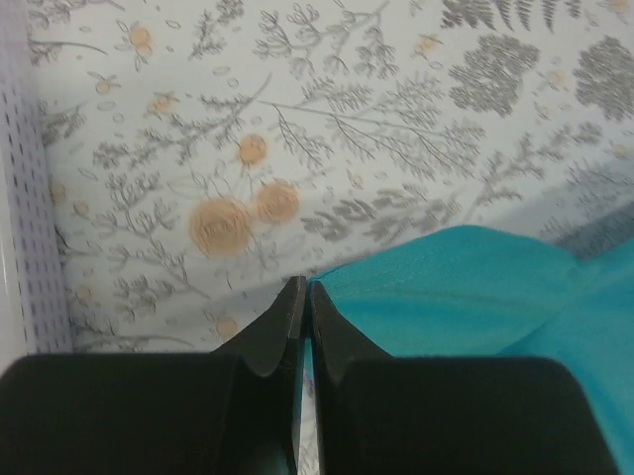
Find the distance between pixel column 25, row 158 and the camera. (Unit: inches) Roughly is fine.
9
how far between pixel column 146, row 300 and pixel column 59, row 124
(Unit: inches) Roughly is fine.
5
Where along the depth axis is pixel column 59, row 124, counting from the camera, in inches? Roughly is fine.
10
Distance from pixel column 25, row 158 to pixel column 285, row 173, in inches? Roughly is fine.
6
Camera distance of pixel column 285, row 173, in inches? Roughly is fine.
10
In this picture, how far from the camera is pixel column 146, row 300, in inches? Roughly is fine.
10
